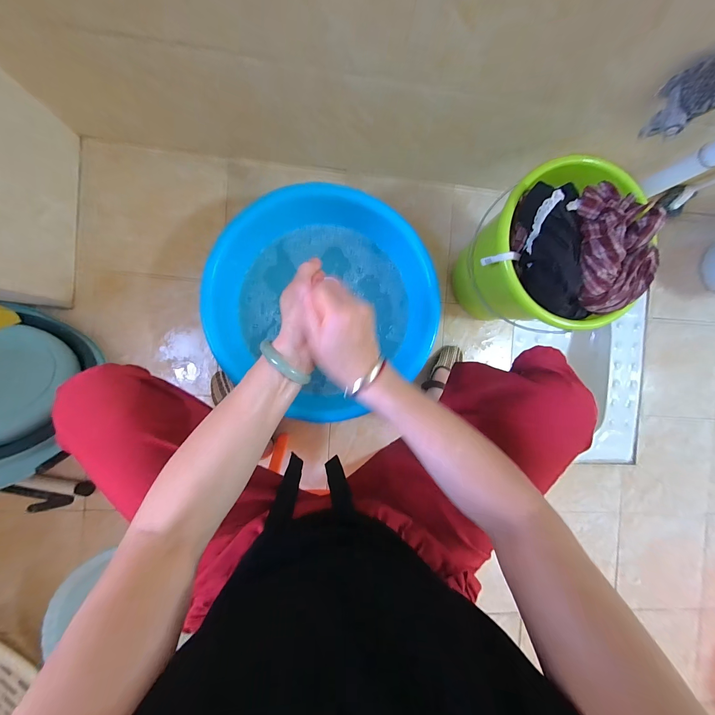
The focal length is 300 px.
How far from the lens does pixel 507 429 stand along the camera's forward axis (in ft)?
1.404

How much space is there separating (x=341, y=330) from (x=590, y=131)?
2.246ft

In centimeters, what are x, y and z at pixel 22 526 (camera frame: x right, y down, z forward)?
(-82.4, 41.5, 74.9)

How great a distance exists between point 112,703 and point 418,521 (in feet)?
1.224

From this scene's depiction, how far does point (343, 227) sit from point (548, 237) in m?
0.431

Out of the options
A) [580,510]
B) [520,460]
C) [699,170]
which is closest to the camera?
[520,460]

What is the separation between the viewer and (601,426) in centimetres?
92.3

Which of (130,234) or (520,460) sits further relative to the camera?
(130,234)

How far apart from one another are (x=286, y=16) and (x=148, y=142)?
47.9cm

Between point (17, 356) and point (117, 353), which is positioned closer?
point (17, 356)

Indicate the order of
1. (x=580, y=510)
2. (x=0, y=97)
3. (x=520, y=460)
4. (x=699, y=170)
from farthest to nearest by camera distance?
1. (x=580, y=510)
2. (x=699, y=170)
3. (x=0, y=97)
4. (x=520, y=460)

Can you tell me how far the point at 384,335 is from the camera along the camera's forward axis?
750 millimetres

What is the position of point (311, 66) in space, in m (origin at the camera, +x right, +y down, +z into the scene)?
(-0.077, -0.491, 0.514)

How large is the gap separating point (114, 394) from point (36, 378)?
0.425m

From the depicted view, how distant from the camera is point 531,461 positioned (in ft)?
1.323

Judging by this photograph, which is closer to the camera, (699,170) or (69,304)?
(699,170)

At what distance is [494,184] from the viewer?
2.488ft

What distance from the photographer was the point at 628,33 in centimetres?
43.7

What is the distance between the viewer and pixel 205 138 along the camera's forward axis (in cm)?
72.2

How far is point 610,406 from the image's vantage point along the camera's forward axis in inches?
36.25

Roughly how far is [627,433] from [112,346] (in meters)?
1.446

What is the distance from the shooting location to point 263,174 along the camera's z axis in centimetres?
76.8

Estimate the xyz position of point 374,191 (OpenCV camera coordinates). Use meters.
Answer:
(0.045, -0.449, 0.827)
